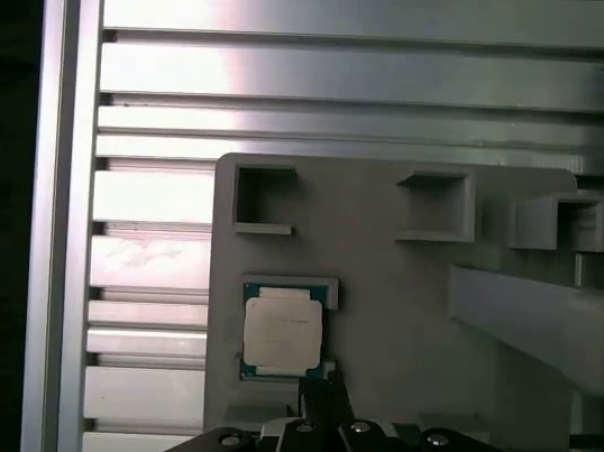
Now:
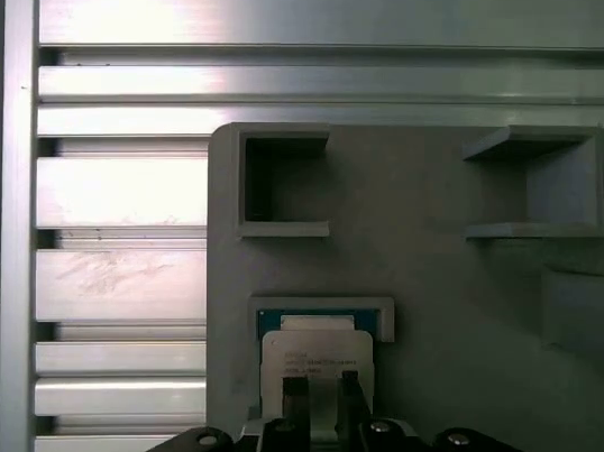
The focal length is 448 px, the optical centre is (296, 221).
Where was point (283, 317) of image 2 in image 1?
[261, 289]
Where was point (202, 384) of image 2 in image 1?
[204, 335]
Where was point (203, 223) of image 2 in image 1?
[209, 222]
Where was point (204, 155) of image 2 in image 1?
[212, 173]
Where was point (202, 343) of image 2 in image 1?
[204, 306]
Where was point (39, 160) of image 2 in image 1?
[97, 173]
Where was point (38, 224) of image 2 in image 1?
[94, 218]
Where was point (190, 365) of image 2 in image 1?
[194, 321]
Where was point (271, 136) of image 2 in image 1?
[255, 166]
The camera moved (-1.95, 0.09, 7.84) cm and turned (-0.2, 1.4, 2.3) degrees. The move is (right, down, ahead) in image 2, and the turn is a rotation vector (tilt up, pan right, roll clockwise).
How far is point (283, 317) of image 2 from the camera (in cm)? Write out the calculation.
In image 1: (261, 289)
Lens distortion: small
With the camera's turn undone = (261, 289) rotated by (0.2, -1.4, -2.3) degrees = (253, 289)
Disparity in x = 253 − 283 = -30 px
Pixels from centre = 253 − 296 = -43 px
Depth = (focal length × move right − pixels from centre × move ahead) / disparity = (448 × (-1.95) − (-43) × 7.84) / (-30) = (-873.6 − (-337.12)) / (-30) = -536.48 / (-30) = 17.9 cm
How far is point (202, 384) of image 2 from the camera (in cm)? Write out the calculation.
In image 1: (204, 335)
Lens distortion: small
With the camera's turn undone = (204, 335) rotated by (0.2, -1.4, -2.3) degrees = (197, 338)
Disparity in y = 338 − 384 = -46 px
Pixels from centre = 338 − 221 = 117 px
Depth = (focal length × move down − pixels from centre × move ahead) / disparity = (448 × 0.09 − 117 × 7.84) / (-46) = (40.32 − 917.28) / (-46) = -876.96 / (-46) = 19.1 cm
